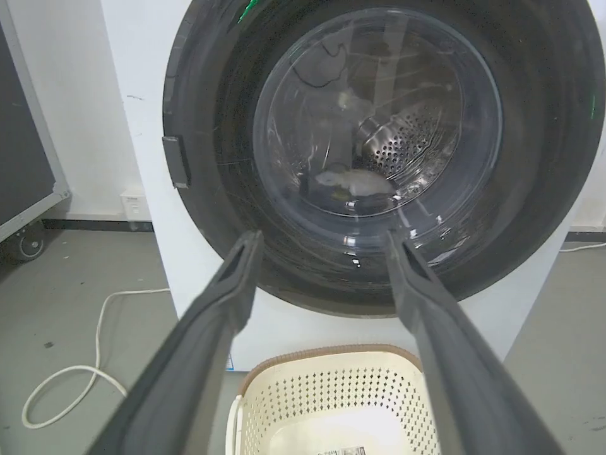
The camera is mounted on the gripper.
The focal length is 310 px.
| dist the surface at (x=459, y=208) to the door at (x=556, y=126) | 14.7 centimetres. |
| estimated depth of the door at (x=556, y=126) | 31.0 centimetres. |
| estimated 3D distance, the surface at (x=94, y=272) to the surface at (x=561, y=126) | 115.1 centimetres. |
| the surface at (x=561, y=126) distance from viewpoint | 30.8 centimetres. |
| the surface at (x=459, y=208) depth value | 41.3 centimetres. |
